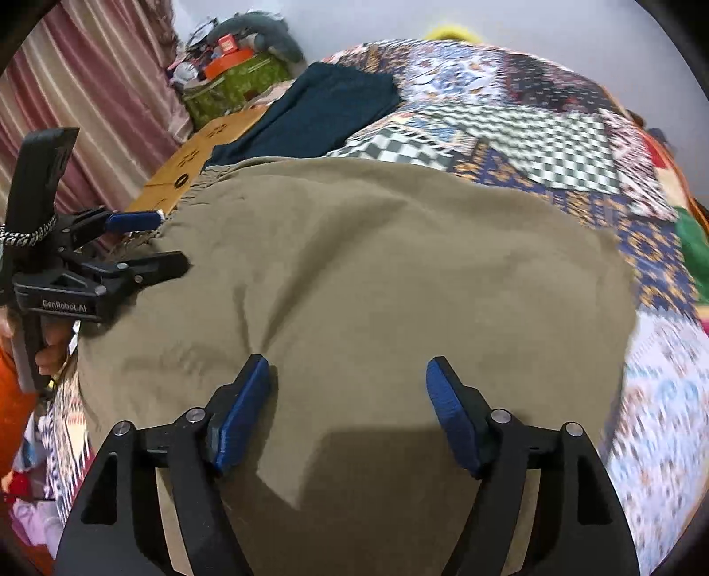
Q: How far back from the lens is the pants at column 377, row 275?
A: About 149mm.
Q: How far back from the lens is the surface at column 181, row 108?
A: About 1276mm.
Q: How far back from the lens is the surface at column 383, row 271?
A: About 150mm.
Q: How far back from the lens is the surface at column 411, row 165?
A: About 197mm.
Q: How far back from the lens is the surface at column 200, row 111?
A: About 1290mm.
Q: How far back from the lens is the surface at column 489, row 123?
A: About 265mm.
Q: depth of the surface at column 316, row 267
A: Roughly 148mm.
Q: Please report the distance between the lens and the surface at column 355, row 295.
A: Roughly 143mm from the viewpoint.
